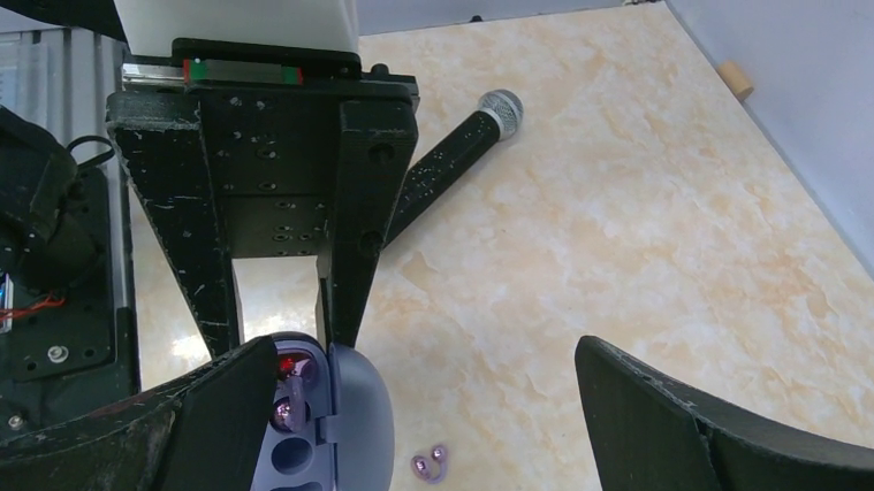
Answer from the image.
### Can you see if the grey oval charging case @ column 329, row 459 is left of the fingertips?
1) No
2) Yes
2) Yes

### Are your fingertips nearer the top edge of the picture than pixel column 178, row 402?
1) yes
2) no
1) yes

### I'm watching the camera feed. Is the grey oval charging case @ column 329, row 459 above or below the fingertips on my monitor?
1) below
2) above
1) below

